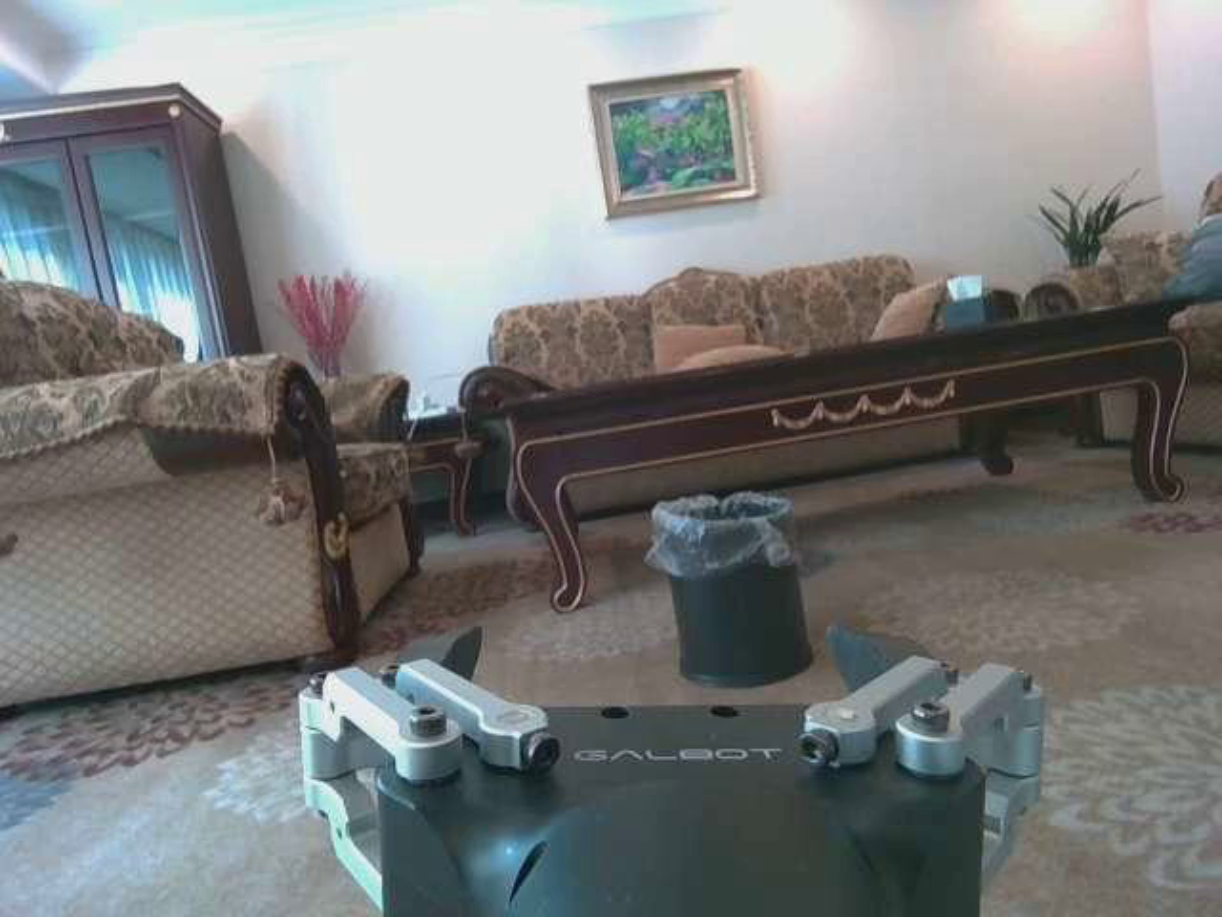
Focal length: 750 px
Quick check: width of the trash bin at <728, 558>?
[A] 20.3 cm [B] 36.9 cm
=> A
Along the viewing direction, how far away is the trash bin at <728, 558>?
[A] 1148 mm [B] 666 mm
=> A
